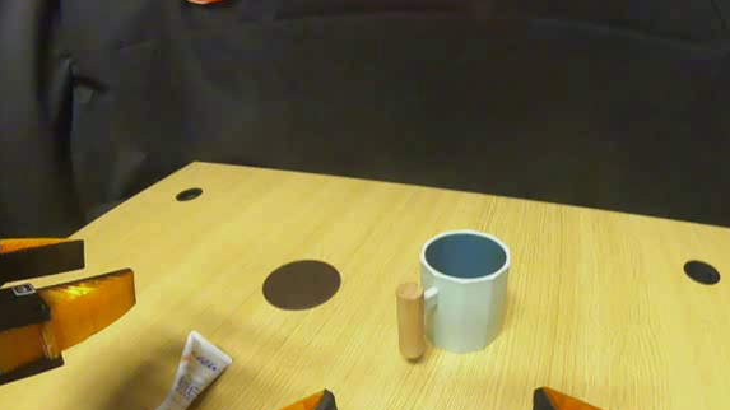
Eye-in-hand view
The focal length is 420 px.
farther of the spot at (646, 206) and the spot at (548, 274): the spot at (646, 206)
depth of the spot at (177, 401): 25.8 cm
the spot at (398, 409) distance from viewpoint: 28.3 cm
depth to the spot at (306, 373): 32.7 cm
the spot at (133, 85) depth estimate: 80.5 cm
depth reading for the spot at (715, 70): 34.1 cm
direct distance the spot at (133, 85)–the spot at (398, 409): 91.6 cm
